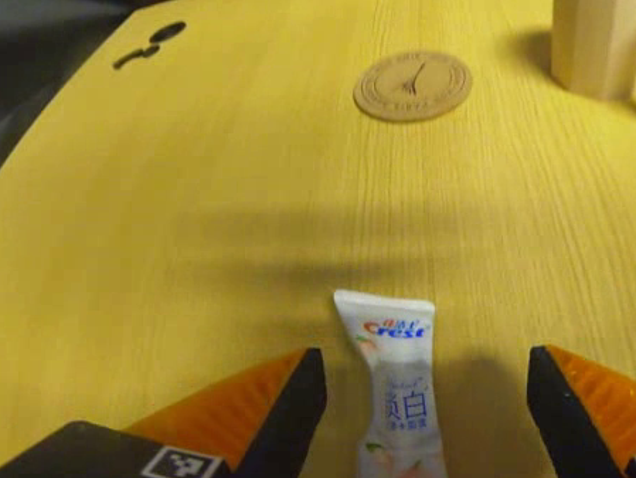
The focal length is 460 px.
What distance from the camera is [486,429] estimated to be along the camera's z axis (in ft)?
0.550

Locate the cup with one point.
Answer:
[614,23]

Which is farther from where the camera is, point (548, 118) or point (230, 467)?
point (548, 118)

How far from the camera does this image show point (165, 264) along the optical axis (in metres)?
0.275

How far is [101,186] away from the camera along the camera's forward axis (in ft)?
1.129

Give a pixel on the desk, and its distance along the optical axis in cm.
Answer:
(512, 202), 22.7 cm

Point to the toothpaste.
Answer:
(401, 443)

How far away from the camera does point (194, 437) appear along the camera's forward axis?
0.336 ft

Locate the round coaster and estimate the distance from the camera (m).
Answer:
(412, 87), 0.308 m

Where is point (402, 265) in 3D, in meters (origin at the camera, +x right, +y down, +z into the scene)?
(0.042, 0.016, 0.227)

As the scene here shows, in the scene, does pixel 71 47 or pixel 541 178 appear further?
pixel 71 47

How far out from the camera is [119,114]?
40.7 cm

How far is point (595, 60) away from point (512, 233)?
0.143m

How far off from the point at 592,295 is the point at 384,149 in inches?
6.36

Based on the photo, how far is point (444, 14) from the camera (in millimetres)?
367

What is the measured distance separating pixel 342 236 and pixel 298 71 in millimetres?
201

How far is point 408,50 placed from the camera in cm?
34.1

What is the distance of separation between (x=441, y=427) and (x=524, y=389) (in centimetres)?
4.0

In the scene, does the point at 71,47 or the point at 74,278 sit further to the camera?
the point at 71,47

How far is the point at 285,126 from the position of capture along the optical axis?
322mm

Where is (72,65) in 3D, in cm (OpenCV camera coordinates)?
(-43.5, -29.3, 63.8)
